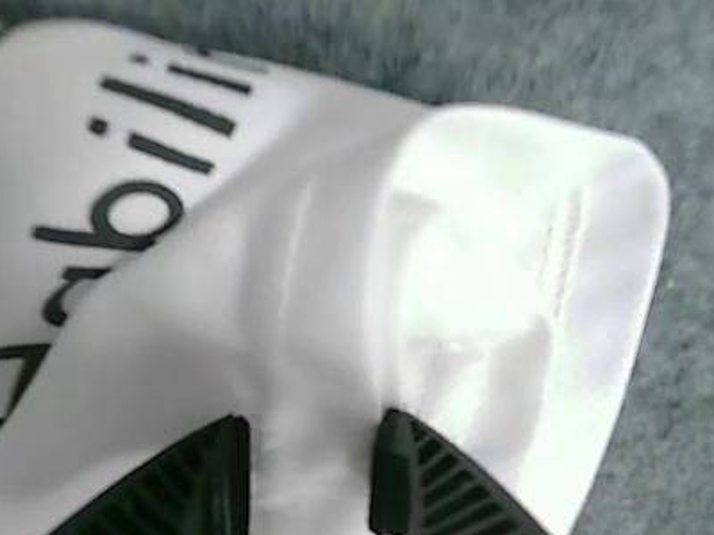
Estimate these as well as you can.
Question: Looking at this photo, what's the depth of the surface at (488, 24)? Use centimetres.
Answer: 15.6 cm.

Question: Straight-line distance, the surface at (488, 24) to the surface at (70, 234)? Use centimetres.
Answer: 8.7 cm.

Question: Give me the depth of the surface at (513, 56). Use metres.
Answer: 0.155 m.

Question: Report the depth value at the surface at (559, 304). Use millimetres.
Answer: 151 mm.

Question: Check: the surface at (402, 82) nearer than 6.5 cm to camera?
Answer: No.

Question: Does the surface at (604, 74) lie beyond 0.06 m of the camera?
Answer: Yes.

